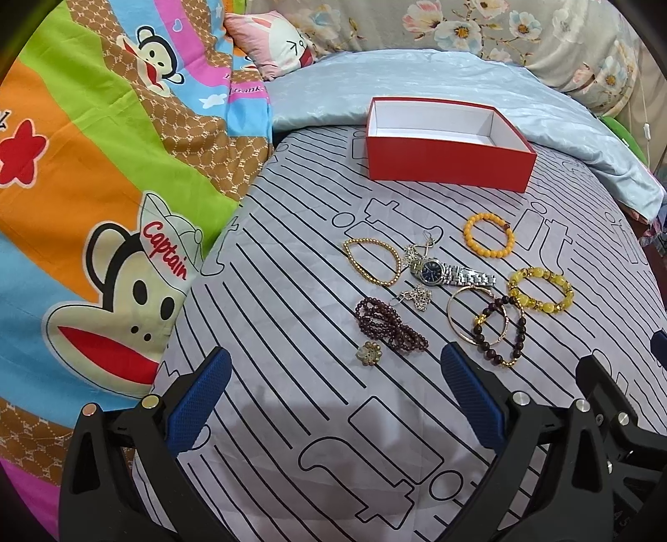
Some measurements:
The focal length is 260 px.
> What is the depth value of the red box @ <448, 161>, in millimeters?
Roughly 274 mm.
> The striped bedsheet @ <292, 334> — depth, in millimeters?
Roughly 216 mm.
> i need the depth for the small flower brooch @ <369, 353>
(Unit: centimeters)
Roughly 19.2 cm.
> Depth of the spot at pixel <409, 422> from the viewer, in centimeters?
Roughly 15.8 cm.
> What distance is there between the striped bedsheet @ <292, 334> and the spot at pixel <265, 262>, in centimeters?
Roughly 8.7 cm.
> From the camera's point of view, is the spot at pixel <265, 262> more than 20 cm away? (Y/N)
Y.
